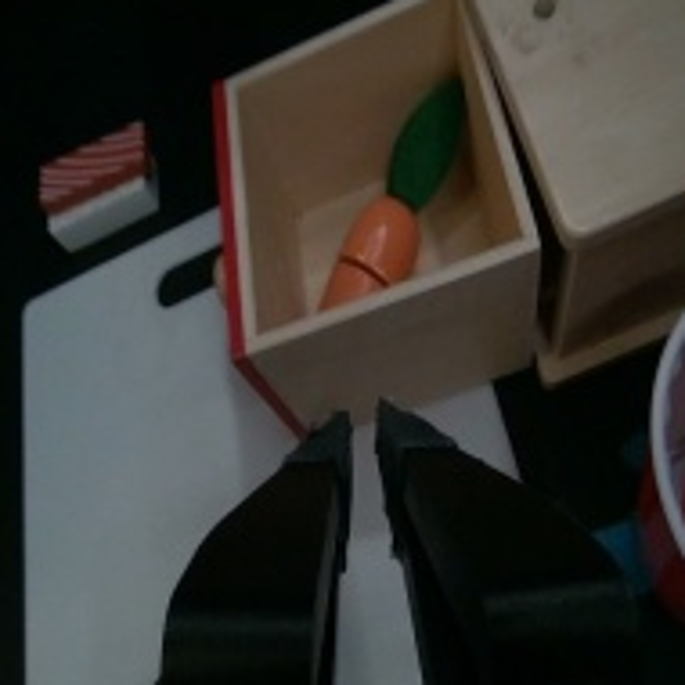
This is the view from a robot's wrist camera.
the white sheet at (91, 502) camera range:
33 cm
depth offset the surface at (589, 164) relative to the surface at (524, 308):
-4 cm
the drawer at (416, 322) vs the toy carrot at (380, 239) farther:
the toy carrot
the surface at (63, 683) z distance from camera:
30 cm
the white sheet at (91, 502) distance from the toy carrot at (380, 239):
20 cm
